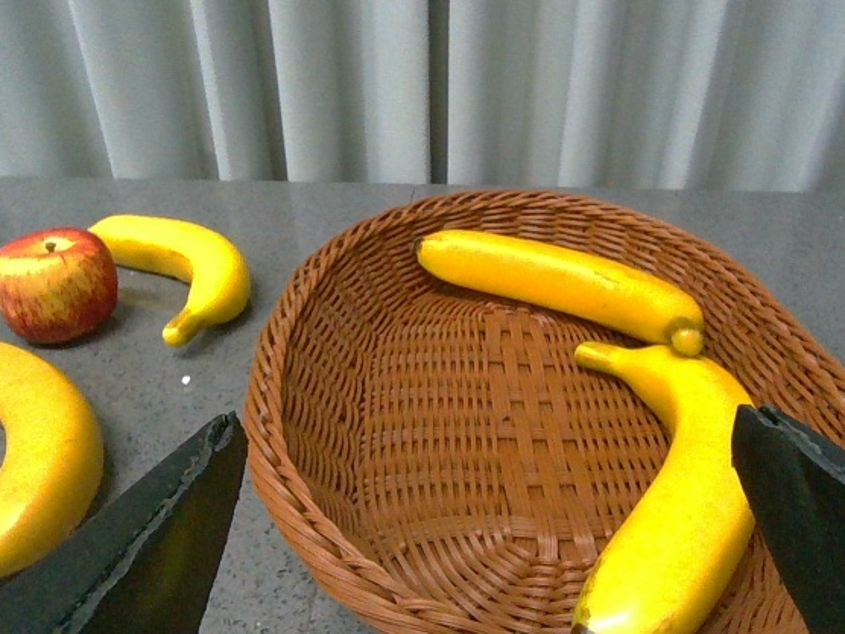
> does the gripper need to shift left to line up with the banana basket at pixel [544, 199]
No.
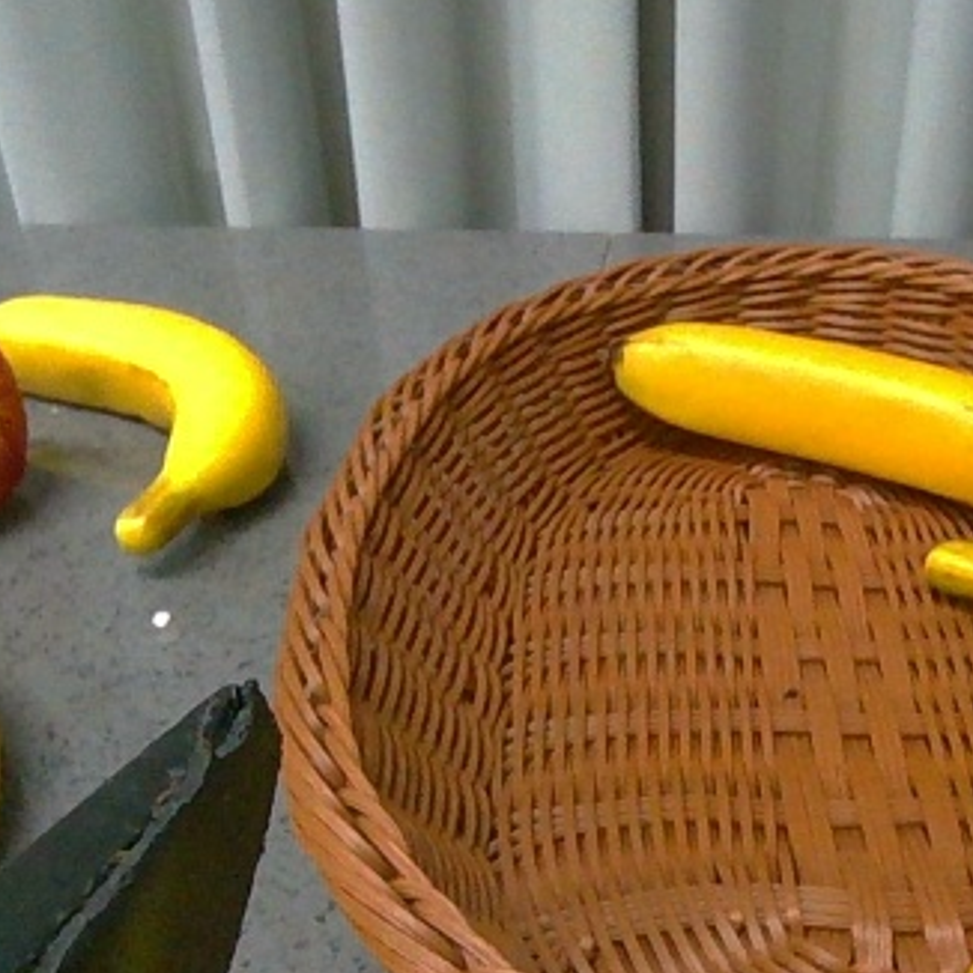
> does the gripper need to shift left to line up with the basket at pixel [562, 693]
Yes.
